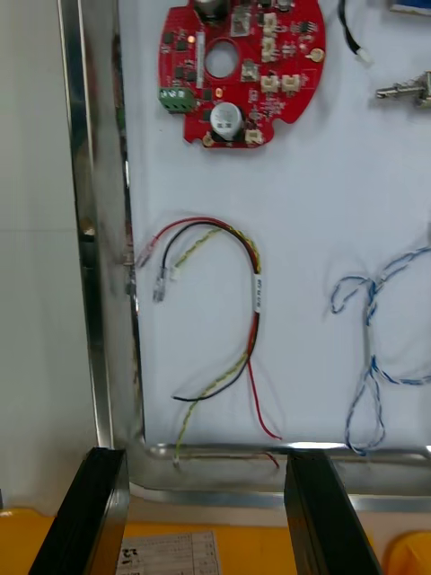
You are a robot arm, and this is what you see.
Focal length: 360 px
The estimated width of the green terminal block is 19mm.
